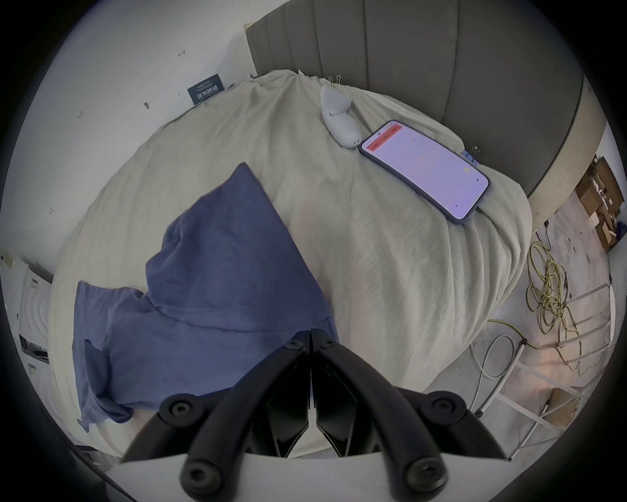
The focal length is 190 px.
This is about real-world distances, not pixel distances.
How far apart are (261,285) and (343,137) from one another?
21.0 cm

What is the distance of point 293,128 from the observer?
0.832ft

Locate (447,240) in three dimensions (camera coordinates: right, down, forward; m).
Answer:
(0.129, -0.011, 0.149)

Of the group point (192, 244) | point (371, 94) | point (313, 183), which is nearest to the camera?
point (192, 244)

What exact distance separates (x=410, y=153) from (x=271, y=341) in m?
0.251

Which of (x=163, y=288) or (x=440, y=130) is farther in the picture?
(x=440, y=130)

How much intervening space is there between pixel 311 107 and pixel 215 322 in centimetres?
36.5

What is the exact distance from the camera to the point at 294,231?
17.5 cm

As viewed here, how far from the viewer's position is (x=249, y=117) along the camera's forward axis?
0.973 ft

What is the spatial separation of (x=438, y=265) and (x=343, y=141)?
0.627 feet

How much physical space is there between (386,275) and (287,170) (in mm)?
166

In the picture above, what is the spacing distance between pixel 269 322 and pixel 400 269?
116 mm

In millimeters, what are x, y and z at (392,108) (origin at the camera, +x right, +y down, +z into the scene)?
(118, -216, 208)

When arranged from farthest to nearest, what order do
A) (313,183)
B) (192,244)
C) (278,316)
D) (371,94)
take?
(371,94)
(313,183)
(192,244)
(278,316)

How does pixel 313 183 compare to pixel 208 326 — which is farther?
pixel 313 183

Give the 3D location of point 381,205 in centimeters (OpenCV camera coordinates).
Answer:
(6.9, -4.7, 17.5)

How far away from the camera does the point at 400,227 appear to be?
0.162 metres

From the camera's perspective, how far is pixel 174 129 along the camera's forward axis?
17.28 inches

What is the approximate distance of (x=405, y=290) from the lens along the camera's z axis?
0.138 m

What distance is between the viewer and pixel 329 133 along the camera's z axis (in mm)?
242

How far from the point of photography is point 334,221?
173mm

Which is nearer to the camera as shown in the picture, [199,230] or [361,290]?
[361,290]

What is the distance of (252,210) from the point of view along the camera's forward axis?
7.23 inches
